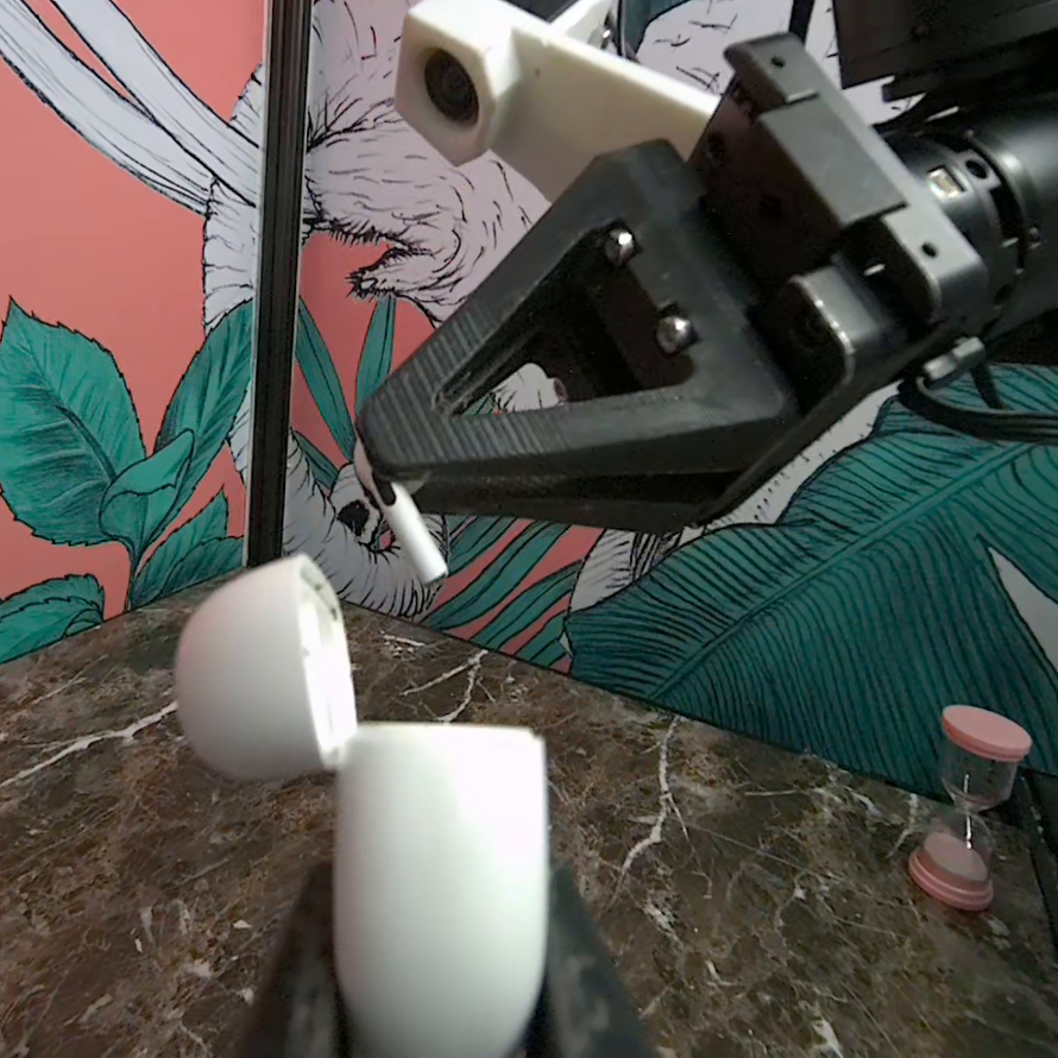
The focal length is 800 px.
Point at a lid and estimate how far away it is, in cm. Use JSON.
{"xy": [263, 682], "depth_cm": 7.8}
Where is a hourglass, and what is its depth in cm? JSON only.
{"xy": [967, 819], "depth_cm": 48.2}
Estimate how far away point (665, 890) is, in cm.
46.5
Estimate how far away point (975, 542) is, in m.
0.616
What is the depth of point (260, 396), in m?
0.907
